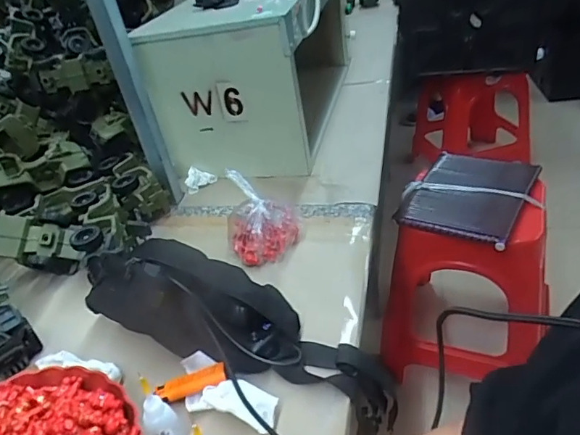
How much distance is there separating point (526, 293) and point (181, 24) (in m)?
0.986

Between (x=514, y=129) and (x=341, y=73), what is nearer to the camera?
(x=341, y=73)

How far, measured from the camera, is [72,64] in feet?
3.117

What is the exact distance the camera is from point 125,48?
2.343ft

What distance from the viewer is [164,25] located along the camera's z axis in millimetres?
985

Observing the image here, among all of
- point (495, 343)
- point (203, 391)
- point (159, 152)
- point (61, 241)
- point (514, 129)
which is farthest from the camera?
point (514, 129)

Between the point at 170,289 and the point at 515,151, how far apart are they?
6.112ft

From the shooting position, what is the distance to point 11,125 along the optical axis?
0.802 m

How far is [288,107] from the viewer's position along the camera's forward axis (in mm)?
812

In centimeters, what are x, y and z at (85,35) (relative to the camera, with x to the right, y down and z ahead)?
(-49.2, -43.6, 108.9)

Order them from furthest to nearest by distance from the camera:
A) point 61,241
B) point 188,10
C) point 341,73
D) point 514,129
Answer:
point 514,129
point 341,73
point 188,10
point 61,241

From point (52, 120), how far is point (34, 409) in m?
0.725

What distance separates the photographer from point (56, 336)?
0.597 metres

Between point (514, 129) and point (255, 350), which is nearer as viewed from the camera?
point (255, 350)

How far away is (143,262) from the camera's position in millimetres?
500

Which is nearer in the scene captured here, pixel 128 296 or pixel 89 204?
pixel 128 296

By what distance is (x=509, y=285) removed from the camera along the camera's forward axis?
1108mm

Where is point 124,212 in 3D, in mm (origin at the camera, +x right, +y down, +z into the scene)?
(-267, -9, 735)

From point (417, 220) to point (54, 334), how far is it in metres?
0.766

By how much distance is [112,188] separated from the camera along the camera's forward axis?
0.748 meters

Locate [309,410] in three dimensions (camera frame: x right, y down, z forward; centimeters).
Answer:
(1.8, 18.4, 44.6)

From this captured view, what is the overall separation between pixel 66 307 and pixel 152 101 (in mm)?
368

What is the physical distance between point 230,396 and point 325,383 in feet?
0.317
